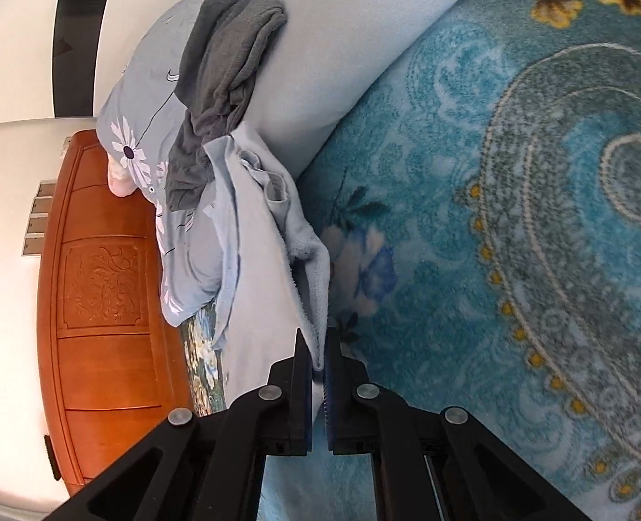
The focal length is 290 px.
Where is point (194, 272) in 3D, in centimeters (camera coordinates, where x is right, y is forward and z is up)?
(-21.1, 44.6, -2.0)

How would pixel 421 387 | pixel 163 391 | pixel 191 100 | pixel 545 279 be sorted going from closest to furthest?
pixel 545 279 < pixel 421 387 < pixel 191 100 < pixel 163 391

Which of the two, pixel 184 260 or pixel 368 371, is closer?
pixel 368 371

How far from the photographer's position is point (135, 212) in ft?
3.283

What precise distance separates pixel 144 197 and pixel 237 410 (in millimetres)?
1266

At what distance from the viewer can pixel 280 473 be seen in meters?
0.319

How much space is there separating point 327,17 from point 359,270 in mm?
187

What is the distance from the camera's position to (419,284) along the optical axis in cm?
15.5

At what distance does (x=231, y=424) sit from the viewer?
2.37 inches

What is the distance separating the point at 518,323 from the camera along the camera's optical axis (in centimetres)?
10.5

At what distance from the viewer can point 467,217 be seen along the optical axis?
0.128 metres

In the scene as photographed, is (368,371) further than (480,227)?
Yes

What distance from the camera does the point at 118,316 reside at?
32.39 inches

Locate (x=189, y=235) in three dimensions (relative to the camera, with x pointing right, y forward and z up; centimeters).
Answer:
(-23.4, 47.4, 4.5)

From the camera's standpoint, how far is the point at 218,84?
0.276m

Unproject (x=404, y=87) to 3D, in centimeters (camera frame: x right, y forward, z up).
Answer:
(5.4, 15.3, 11.0)

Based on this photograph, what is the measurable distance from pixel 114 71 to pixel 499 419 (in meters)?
1.828

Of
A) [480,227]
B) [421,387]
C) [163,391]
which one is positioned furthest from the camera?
[163,391]

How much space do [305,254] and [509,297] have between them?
0.104 m

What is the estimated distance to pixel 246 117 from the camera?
273 millimetres

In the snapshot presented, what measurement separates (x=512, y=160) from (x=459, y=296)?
7.3 centimetres

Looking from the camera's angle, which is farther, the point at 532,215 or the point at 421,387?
the point at 421,387

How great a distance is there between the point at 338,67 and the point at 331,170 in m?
0.084
